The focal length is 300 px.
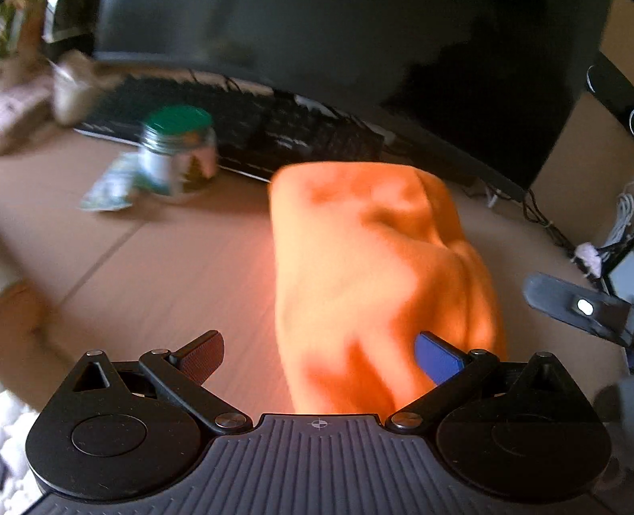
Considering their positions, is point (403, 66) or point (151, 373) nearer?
point (151, 373)

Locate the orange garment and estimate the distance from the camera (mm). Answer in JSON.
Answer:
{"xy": [378, 276], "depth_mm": 184}

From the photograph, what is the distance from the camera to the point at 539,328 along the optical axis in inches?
12.07

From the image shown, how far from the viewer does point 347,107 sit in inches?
13.05

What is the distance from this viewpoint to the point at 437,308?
174 mm

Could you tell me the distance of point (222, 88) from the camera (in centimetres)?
37.0

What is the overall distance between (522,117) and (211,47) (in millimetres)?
402

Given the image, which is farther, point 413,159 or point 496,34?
point 413,159

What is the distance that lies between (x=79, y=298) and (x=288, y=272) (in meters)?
0.184

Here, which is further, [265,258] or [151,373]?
[265,258]

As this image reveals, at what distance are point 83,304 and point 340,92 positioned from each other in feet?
1.151

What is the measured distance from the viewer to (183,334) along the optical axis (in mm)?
205

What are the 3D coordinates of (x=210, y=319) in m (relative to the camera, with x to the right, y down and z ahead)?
(-0.084, 0.048, 0.219)

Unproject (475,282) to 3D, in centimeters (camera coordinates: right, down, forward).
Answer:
(11.7, 1.8, 19.9)

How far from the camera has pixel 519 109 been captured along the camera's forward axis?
0.861 feet

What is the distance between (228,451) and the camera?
4.8cm

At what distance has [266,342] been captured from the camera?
0.221 meters

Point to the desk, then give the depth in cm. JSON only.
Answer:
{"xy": [165, 269], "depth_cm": 23.5}

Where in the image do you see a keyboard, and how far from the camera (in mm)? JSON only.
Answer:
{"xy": [277, 136], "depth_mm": 347}

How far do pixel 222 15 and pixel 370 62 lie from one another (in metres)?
0.200

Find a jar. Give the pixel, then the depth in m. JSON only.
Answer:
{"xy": [180, 150], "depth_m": 0.252}
